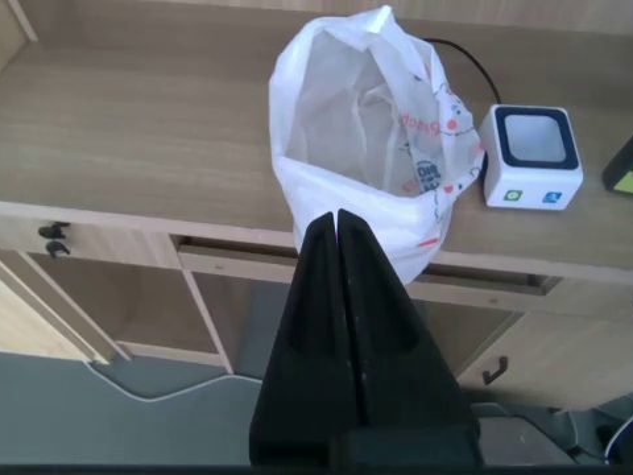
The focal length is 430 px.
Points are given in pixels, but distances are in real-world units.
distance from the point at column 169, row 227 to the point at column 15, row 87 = 35.1 cm
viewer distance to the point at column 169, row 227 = 49.2 cm
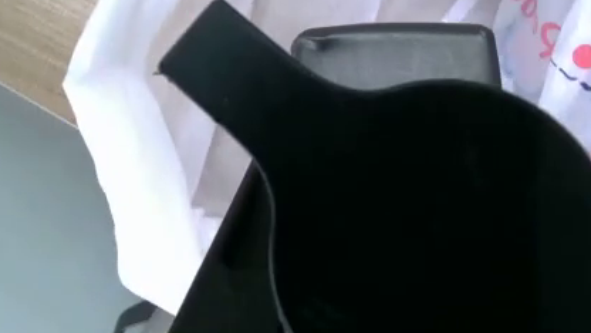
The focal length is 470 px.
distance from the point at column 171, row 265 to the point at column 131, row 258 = 1.6 cm
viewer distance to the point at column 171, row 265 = 19.7 cm
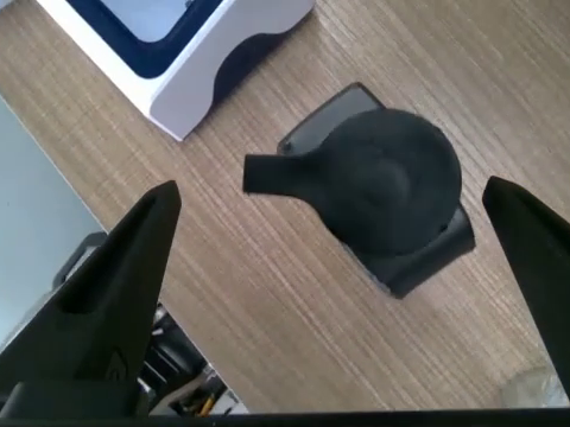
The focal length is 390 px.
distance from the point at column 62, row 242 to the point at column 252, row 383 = 104.4 cm
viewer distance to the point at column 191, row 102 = 20.2 cm
